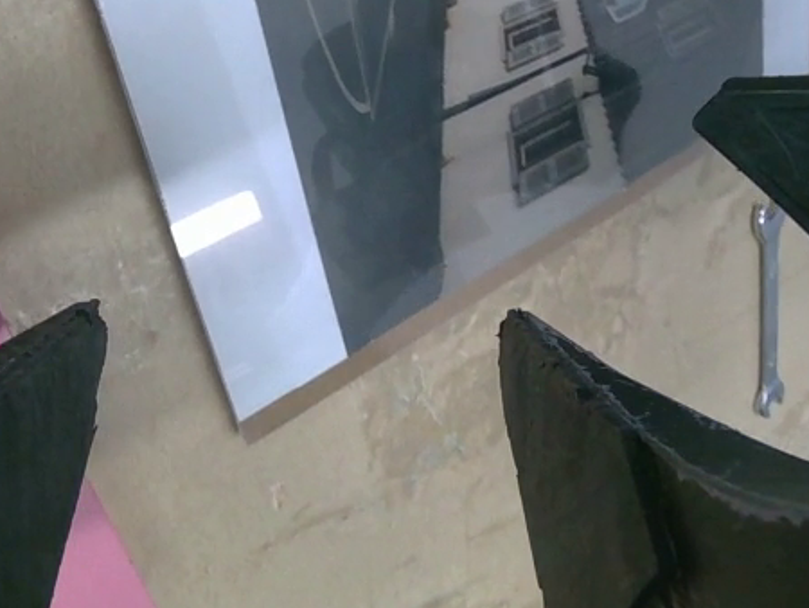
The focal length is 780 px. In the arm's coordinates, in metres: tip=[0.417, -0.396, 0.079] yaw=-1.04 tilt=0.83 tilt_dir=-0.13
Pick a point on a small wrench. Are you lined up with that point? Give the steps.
Small wrench: pixel (768, 398)
Spot straight below the gripper: (188, 256)
Offset right in the picture ≈ 0.328 m
Offset up in the picture ≈ -0.135 m
Picture right, in the arm's axes = (cos(yaw), sin(yaw)) = (cos(-1.04), sin(-1.04)) = (0.506, -0.862)
Picture up, in the arm's axes = (-sin(yaw), cos(yaw)) = (0.862, 0.506)
Move = offset right × picture right + offset up × picture up = 0.328 × (0.506, -0.862) + (-0.135) × (0.862, 0.506) = (0.050, -0.351) m
Target = tip + move = (0.417, -0.396) + (0.050, -0.351) = (0.467, -0.747) m
Length of the move = √(0.050² + (-0.351)²) = 0.355 m
Lined up (within 0.02 m)? 0.355 ≥ 0.02, so no
